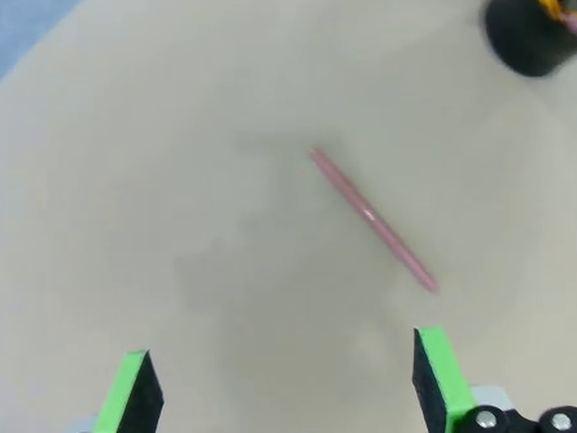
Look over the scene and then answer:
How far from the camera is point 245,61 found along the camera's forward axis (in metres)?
0.354

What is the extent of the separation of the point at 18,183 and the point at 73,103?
0.283 feet

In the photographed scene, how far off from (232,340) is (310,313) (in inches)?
2.57

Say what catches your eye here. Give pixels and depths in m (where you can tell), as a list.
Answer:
- black mesh pen holder [528, 34]
- reddish-brown pen [375, 219]: 0.350 m

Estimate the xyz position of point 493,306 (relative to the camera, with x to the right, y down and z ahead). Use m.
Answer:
(0.165, 0.072, 0.351)

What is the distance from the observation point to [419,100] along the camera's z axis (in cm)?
35.0

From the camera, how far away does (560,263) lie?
34.8 centimetres

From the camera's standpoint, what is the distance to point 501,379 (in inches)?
13.86

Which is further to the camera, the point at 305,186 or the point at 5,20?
the point at 5,20

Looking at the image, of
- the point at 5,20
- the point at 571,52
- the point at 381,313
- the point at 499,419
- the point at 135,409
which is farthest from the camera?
the point at 5,20

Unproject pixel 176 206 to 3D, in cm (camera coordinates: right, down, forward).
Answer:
(-8.7, -0.8, 36.0)

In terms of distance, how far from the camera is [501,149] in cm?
34.8

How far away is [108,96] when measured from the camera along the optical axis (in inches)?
14.15

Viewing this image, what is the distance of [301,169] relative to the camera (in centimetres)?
35.5

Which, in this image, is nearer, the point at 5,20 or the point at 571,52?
the point at 571,52

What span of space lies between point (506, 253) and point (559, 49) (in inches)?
6.43

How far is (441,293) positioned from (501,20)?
0.217 meters

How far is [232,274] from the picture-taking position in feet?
1.179
